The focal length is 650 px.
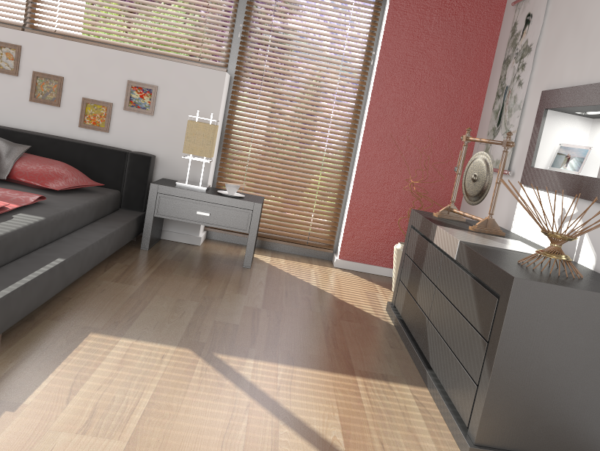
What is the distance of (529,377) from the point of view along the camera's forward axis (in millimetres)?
2019

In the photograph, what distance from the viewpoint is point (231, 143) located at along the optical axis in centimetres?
474

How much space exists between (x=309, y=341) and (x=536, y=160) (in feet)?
5.15

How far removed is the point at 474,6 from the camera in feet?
14.6

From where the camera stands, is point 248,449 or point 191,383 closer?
point 248,449

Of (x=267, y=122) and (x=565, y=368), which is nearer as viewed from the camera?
(x=565, y=368)

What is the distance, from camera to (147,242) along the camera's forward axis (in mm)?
4119

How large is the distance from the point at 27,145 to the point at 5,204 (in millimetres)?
1513

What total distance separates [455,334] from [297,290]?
1499 millimetres

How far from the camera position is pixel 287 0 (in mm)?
4609

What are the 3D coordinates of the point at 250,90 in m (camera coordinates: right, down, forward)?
(-0.35, -0.97, 4.70)

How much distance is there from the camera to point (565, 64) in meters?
3.26

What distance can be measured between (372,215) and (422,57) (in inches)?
45.4

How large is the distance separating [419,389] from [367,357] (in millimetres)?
338

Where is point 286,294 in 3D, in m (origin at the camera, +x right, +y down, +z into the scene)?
(-0.08, 0.39, 3.67)

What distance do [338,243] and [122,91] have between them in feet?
6.10

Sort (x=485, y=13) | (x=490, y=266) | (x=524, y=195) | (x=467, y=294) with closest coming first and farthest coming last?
(x=490, y=266) < (x=467, y=294) < (x=524, y=195) < (x=485, y=13)

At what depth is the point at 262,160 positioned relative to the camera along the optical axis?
4.84m

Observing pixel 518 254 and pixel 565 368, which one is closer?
pixel 565 368

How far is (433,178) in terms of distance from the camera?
464 centimetres

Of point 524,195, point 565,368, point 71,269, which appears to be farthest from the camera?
point 524,195

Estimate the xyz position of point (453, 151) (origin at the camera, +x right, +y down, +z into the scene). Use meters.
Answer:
(1.10, -0.53, 4.61)

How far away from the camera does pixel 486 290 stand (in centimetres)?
219
